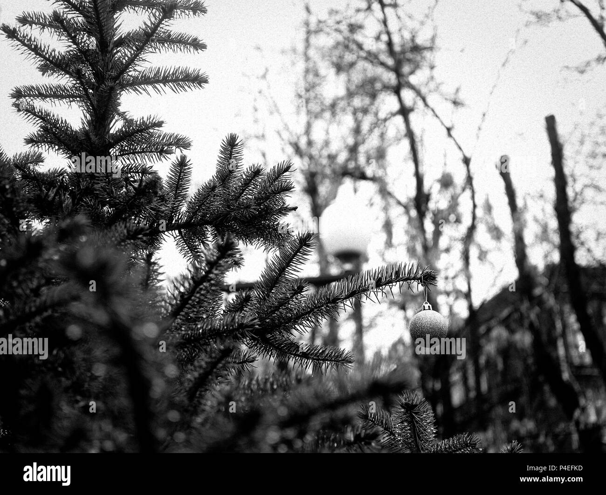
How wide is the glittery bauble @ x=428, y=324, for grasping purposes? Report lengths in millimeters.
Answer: 60 millimeters
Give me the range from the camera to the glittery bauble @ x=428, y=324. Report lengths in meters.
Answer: 1.052 meters
